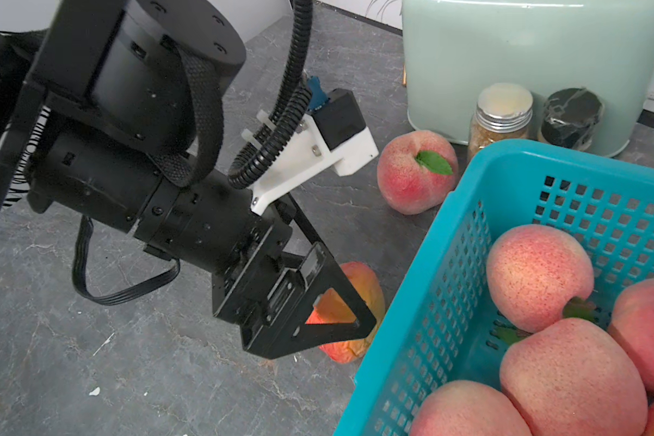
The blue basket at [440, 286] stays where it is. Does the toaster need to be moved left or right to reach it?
left

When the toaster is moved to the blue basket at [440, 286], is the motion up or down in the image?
down

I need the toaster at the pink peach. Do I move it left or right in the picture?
left

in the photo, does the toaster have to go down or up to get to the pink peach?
down

